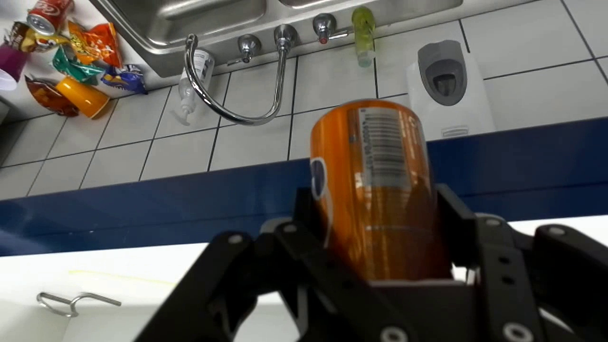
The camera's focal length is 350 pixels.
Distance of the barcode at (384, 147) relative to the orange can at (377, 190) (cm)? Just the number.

2.0

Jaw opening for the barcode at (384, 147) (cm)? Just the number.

1.7

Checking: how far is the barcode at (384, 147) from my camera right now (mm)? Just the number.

144

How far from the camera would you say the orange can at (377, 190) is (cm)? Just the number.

13.6

